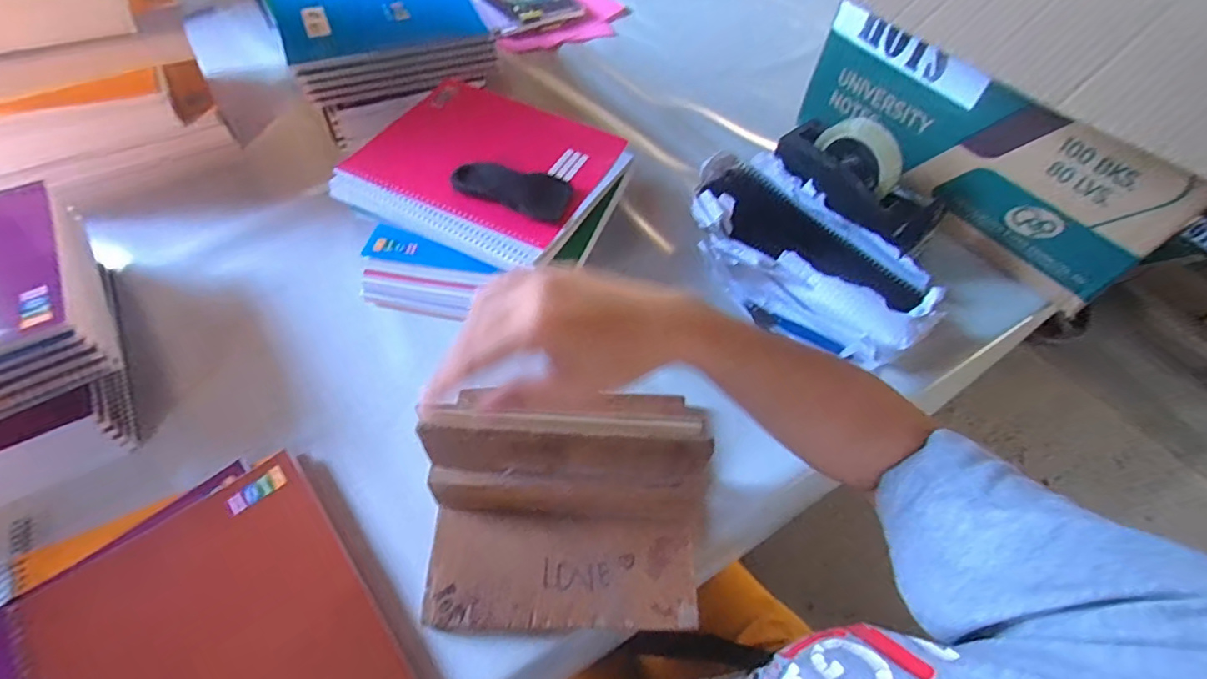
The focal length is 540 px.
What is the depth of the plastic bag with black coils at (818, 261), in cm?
64.2
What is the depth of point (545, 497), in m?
0.331
